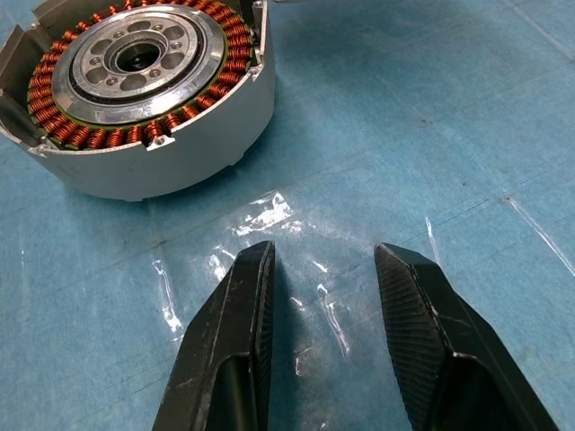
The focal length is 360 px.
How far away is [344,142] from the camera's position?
12.7 centimetres

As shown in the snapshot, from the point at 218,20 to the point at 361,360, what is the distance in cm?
11.9

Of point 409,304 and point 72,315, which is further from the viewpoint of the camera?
point 72,315

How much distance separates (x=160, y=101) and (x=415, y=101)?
0.300ft

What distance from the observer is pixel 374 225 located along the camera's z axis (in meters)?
0.11

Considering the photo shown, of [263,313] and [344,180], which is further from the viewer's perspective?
[344,180]

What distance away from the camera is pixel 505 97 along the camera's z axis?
131 millimetres

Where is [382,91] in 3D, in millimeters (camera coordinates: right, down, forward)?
(38, -49, 136)

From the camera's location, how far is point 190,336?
6.5cm

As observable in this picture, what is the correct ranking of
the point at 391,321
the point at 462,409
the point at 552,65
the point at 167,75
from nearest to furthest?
the point at 462,409 → the point at 391,321 → the point at 167,75 → the point at 552,65

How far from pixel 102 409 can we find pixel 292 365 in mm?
53

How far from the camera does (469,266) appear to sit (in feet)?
0.34

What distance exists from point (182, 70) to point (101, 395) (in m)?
0.10

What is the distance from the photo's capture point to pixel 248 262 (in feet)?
0.26

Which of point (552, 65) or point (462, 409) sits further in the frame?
point (552, 65)

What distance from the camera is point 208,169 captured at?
0.356 feet

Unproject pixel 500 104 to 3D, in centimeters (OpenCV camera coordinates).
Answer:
(8.0, -4.2, 12.9)

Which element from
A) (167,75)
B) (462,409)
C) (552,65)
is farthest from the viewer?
(552,65)

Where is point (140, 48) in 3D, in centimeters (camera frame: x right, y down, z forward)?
(-5.0, -5.8, 12.0)

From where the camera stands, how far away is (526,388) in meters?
0.06

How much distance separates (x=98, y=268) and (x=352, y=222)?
0.08 metres

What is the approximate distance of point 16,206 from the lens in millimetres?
126

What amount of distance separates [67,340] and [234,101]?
0.280ft
